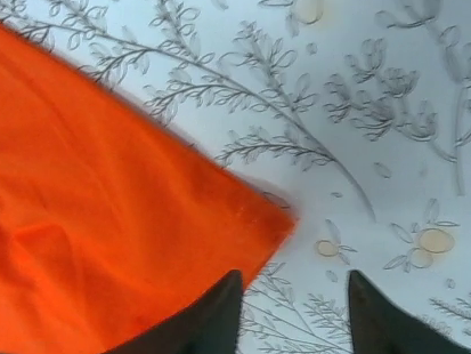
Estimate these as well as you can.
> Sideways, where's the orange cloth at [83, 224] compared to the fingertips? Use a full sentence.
The sideways correction needed to align the end effector with the orange cloth is 95 mm to the left.
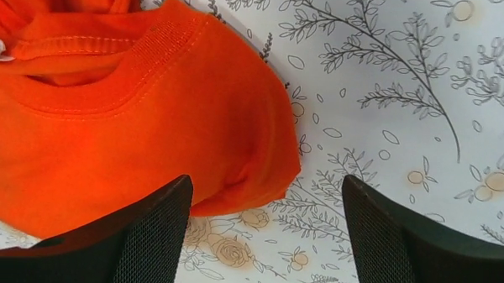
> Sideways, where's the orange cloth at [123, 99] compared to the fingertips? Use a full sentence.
The sideways correction needed to align the end effector with the orange cloth is 77 mm to the left.
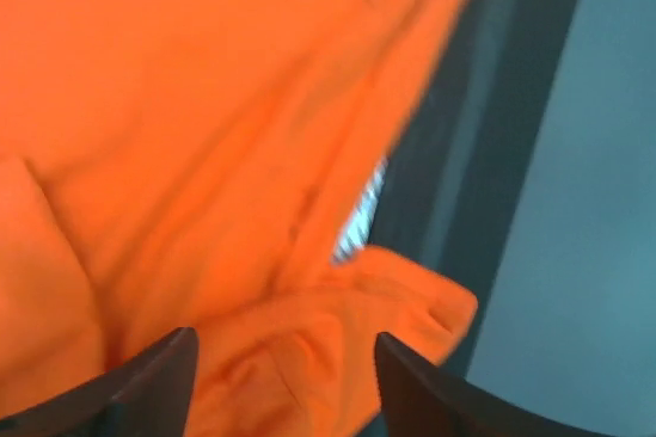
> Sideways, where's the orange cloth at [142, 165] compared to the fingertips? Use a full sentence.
The sideways correction needed to align the end effector with the orange cloth is 65 mm to the left.
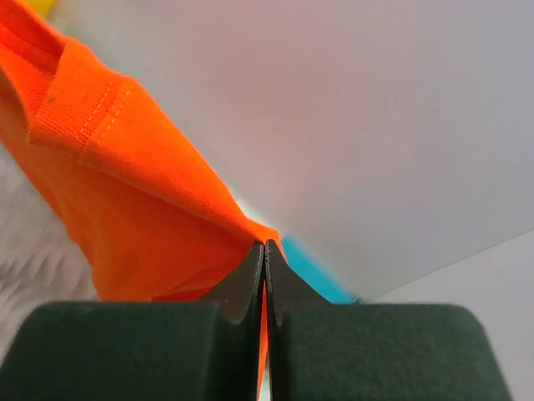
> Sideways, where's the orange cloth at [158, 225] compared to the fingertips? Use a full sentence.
The sideways correction needed to align the end effector with the orange cloth is 49 mm to the left.
